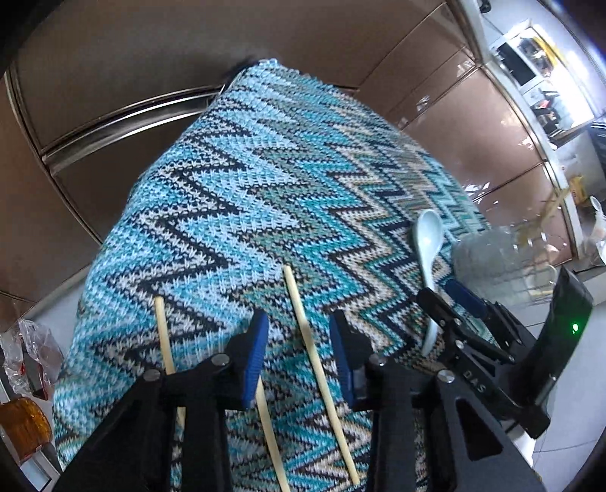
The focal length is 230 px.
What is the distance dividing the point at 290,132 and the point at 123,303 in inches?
7.64

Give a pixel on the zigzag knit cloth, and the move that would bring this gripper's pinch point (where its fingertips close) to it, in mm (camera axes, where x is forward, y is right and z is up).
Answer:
(264, 170), offset (41, -27, 100)

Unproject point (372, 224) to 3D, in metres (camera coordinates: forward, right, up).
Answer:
(0.204, 0.066, 0.028)

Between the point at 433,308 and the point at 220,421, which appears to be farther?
the point at 433,308

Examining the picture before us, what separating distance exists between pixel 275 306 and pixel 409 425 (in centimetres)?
10.9

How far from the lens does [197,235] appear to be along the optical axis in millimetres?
135

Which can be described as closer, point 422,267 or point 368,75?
point 422,267

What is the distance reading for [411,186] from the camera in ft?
0.848

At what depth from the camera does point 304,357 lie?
141 mm

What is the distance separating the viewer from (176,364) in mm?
107

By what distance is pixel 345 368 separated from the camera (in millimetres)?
81

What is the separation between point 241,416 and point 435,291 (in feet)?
0.726

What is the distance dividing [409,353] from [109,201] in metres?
0.445

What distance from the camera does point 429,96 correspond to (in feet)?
2.059

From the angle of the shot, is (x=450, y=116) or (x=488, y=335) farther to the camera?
(x=450, y=116)

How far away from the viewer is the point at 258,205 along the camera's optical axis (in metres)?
0.161

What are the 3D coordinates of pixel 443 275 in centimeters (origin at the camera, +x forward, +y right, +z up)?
(23.8, 17.0, -2.5)

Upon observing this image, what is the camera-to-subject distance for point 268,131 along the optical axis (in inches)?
7.31
